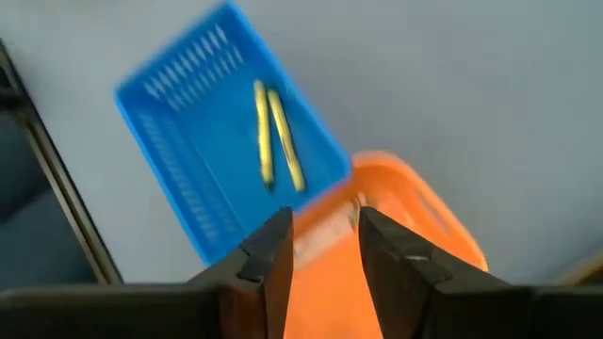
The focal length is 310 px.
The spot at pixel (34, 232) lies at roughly 46.1 centimeters from the camera.
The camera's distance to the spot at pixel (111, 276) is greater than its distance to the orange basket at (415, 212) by 6.6 centimeters.
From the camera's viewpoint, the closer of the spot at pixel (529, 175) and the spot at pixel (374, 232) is the spot at pixel (374, 232).
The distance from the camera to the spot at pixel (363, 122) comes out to 23.8 centimeters.
